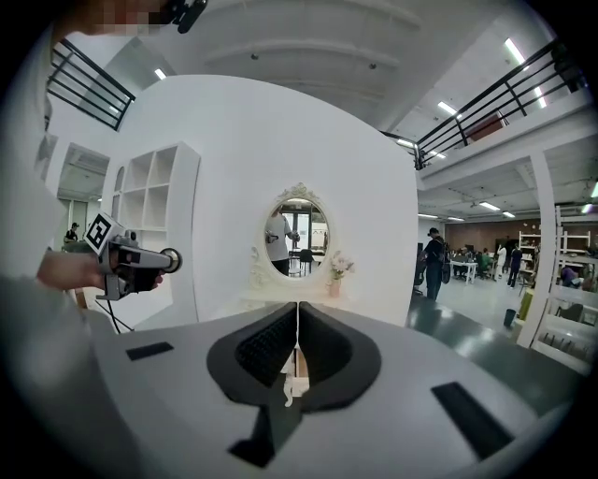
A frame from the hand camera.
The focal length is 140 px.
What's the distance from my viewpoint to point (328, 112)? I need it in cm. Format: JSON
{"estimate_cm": 95.1}

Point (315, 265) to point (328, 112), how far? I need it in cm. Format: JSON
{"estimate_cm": 125.4}

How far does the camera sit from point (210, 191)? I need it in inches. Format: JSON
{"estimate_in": 38.3}

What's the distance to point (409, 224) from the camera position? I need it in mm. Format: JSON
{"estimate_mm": 1002}

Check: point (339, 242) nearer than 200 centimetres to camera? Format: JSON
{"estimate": true}

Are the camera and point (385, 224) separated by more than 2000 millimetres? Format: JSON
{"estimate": false}

